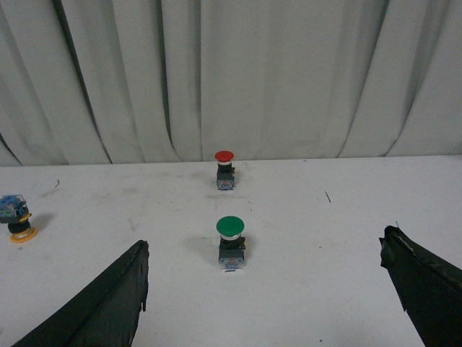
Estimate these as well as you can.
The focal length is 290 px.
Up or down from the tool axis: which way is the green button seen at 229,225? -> down
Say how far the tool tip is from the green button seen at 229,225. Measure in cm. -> 28.6
